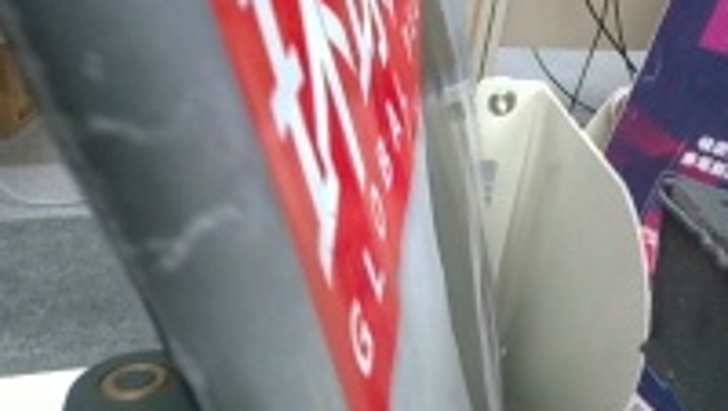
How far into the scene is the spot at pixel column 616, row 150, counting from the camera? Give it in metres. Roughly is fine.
0.27 metres
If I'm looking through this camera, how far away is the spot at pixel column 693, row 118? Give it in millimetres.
252 millimetres
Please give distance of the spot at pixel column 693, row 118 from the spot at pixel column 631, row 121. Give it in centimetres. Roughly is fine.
2 centimetres
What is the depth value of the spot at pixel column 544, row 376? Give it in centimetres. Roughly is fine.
24 centimetres
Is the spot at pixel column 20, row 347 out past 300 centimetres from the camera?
nope
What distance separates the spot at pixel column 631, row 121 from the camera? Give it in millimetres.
269 millimetres
